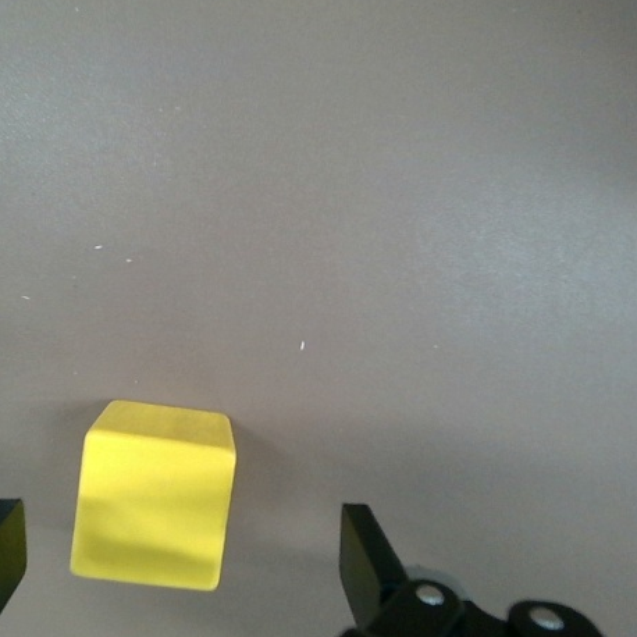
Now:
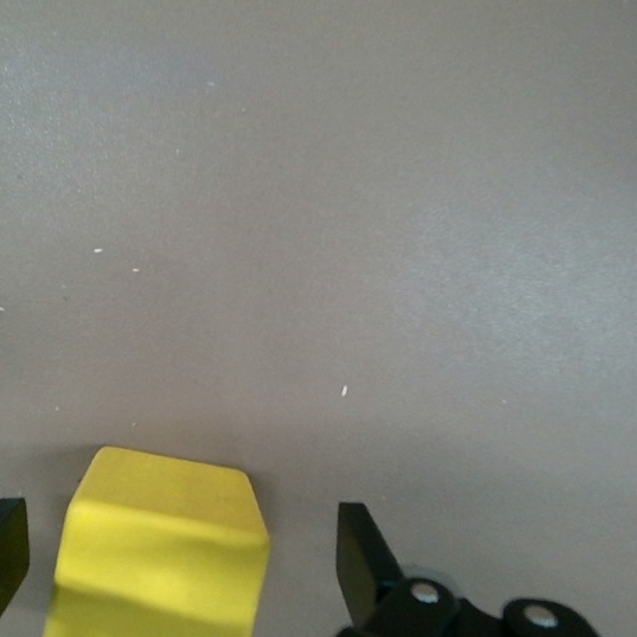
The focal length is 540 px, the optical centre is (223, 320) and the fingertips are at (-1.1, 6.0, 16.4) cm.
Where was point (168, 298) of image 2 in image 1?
[156, 281]
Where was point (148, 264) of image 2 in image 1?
[138, 255]
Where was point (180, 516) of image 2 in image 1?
[167, 438]
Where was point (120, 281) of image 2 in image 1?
[117, 270]
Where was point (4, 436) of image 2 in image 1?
[36, 396]
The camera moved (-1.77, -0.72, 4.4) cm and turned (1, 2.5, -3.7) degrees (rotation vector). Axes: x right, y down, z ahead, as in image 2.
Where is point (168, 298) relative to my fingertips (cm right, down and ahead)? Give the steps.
Same point in image 1: (156, 281)
Lens distortion: small
Corrected for the turn = (156, 281) rotated by (-1, -2.5, 3.7) degrees = (134, 285)
Parallax in x = 134 - 168 = -34 px
Pixels from centre = 134 - 223 = -89 px
Depth = (focal length * move right - pixels from centre * move ahead) / parallax = (540 * (-1.77) - (-89) * 4.4) / (-34) = (-955.8 - (-391.6)) / (-34) = -564.2 / (-34) = 16.6 cm
Right of the camera = (x - centre x) * depth / focal length = (168 - 223) * 16.6 / 540 = -1.7 cm
Down from the camera = (y - centre y) * depth / focal length = (298 - 320) * 16.6 / 540 = -0.7 cm
From the fingertips = (right, down, depth) - fingertips = (-1.7, -0.7, 16.6) - (-1.1, 6.0, 16.4) = (-0.6, -6.7, 0.2) cm
Between the fingers? no
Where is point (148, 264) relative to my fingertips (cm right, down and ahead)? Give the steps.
Same point in image 1: (138, 255)
Lens distortion: small
Corrected for the turn = (138, 255) rotated by (-1, -2.5, 3.7) degrees = (118, 258)
Parallax in x = 118 - 148 = -30 px
Pixels from centre = 118 - 223 = -105 px
Depth = (focal length * move right - pixels from centre * move ahead) / parallax = (540 * (-1.77) - (-105) * 4.4) / (-30) = (-955.8 - (-462)) / (-30) = -493.8 / (-30) = 16.5 cm
Right of the camera = (x - centre x) * depth / focal length = (148 - 223) * 16.5 / 540 = -2.3 cm
Down from the camera = (y - centre y) * depth / focal length = (264 - 320) * 16.5 / 540 = -1.7 cm
From the fingertips = (right, down, depth) - fingertips = (-2.3, -1.7, 16.5) - (-1.1, 6.0, 16.4) = (-1.2, -7.7, 0.1) cm
Between the fingers? no
